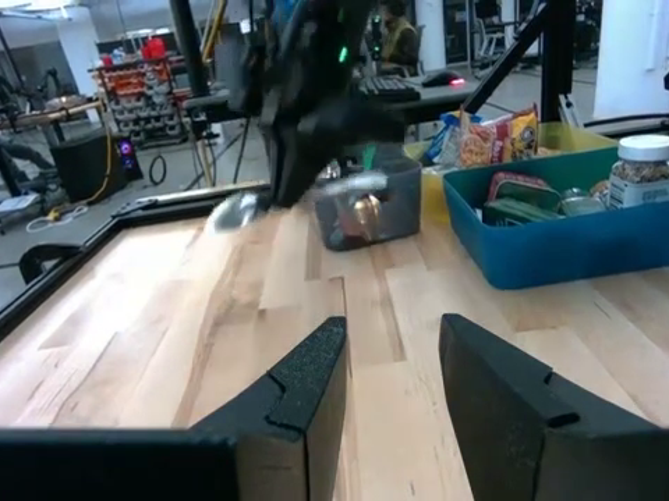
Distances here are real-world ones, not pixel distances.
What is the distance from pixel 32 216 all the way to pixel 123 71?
1.690 metres

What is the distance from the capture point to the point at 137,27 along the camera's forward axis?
457.2cm

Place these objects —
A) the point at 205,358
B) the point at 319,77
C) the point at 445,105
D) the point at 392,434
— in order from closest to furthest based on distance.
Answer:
1. the point at 392,434
2. the point at 319,77
3. the point at 205,358
4. the point at 445,105

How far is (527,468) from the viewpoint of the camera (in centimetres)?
6.3

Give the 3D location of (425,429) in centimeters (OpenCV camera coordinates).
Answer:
(5.8, 11.4, 28.3)

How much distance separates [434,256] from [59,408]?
0.375 metres

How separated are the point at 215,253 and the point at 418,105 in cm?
76.1

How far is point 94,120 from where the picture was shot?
4.775 metres

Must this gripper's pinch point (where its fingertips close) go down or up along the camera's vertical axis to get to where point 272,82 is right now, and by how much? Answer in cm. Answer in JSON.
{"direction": "up", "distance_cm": 15.2}

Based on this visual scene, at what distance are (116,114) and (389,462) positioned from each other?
527.3cm

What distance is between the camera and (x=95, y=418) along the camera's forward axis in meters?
0.346

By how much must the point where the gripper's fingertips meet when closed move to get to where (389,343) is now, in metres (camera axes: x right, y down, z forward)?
(0.031, 0.056, 0.260)

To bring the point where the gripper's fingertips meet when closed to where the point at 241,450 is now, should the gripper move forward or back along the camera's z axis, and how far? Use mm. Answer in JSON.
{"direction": "back", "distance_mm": 72}

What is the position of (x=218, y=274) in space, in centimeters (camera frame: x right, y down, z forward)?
(-13.8, 2.9, 54.5)

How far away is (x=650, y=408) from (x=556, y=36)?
59.0 cm

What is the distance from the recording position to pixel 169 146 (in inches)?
205.39

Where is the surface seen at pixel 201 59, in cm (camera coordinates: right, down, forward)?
(-34.8, -50.4, 120.1)

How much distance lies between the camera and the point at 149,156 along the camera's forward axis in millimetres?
5168

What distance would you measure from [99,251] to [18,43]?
4835 millimetres

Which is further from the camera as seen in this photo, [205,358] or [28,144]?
[28,144]

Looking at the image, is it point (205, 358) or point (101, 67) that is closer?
point (205, 358)

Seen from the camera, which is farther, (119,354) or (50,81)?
(50,81)

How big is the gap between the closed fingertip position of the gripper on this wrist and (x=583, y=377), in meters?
0.253

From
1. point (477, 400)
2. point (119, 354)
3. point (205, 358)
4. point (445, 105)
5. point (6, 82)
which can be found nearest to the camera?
point (477, 400)

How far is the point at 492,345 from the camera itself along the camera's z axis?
3.36 inches

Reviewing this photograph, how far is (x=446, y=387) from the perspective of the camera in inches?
3.82

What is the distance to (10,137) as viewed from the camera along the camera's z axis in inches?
168.22
